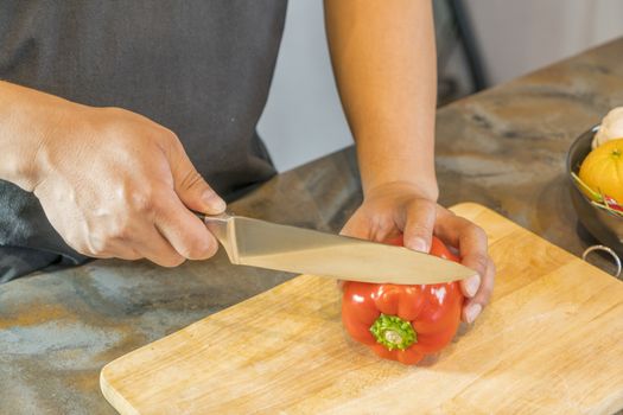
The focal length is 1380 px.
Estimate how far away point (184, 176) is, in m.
0.949
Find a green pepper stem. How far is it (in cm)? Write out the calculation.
Position in the image: (393, 332)
Edge pixels: (372, 325), (417, 340)
Size in the image = sqrt((417 - 372)**2 + (340 - 325)**2) = 47 px
Actual size ~ 3.5 cm
Distance = focal length * actual size / size in the image = 1380 * 3.5 / 47 = 102.8 cm
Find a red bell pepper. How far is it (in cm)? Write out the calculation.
Position in the image: (404, 314)
Edge pixels: (344, 324), (462, 304)
Size in the image = sqrt((462 - 344)**2 + (324 - 304)**2) = 120 px
Actual size ~ 8.7 cm
Distance = focal length * actual size / size in the image = 1380 * 8.7 / 120 = 100.0 cm
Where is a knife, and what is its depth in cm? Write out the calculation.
Position in the image: (325, 254)
Edge pixels: (197, 214), (475, 273)
Size in the image = sqrt((475 - 197)**2 + (273 - 214)**2) = 284 px
Actual size ~ 20.5 cm
Distance = focal length * actual size / size in the image = 1380 * 20.5 / 284 = 99.6 cm
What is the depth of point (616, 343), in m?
1.026
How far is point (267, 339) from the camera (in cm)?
103.9
